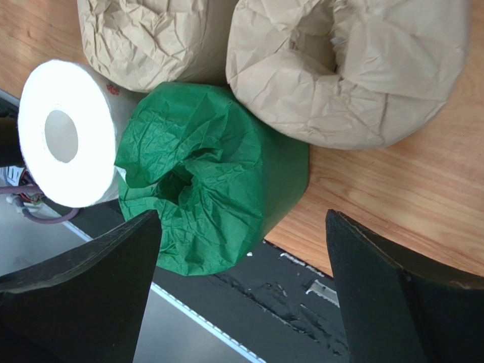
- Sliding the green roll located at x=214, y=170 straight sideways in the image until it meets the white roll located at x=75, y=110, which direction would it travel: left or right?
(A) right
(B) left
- B
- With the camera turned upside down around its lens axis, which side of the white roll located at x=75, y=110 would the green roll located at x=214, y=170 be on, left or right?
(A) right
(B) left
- B
